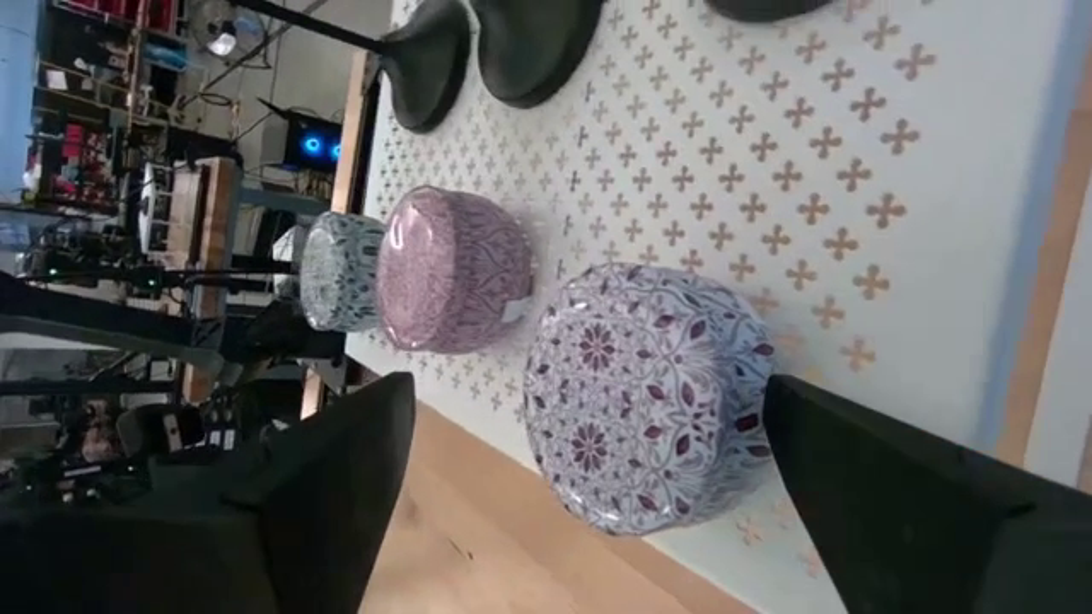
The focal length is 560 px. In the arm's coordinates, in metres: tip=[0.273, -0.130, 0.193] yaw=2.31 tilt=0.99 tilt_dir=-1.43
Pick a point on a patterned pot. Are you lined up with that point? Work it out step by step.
Patterned pot: at (650, 360)
Where the gripper would land if lowered straight down: (640, 397)
Error right in the image ≈ 0.002 m
Error up in the image ≈ 0.007 m
Image right, in the arm's axes = (cos(yaw), sin(yaw)) = (cos(2.31), sin(2.31)) = (-0.674, 0.739)
Image up, in the arm's axes = (-sin(yaw), cos(yaw)) = (-0.739, -0.674)
Move = error right × image right + error up × image up = 0.002 × (-0.674, 0.739) + 0.007 × (-0.739, -0.674) = (-0.007, -0.003) m
Goal = tip + move = (0.273, -0.130) + (-0.007, -0.003) = (0.266, -0.133) m
Distance to move = √((-0.007)² + (-0.003)²) = 0.008 m
Lined up (within 0.02 m)? 0.008 < 0.02, so yes
